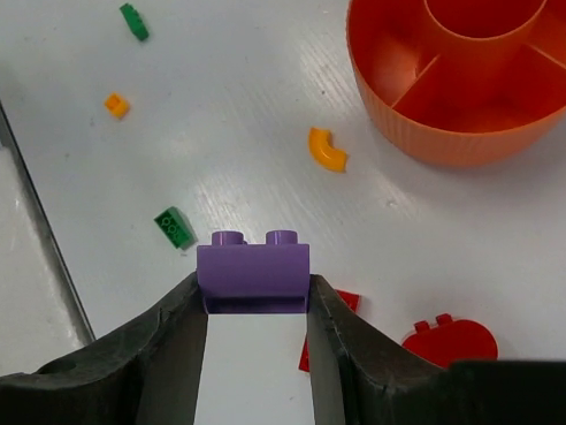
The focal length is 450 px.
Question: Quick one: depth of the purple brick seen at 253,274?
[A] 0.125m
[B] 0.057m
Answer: A

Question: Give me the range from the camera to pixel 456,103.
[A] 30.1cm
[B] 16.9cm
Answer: A

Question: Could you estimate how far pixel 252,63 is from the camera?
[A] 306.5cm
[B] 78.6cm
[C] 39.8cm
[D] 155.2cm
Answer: C

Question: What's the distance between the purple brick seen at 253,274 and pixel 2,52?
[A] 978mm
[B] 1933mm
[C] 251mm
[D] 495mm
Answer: D

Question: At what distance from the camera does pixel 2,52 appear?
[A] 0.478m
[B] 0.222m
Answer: A

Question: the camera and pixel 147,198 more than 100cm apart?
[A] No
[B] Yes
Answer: A

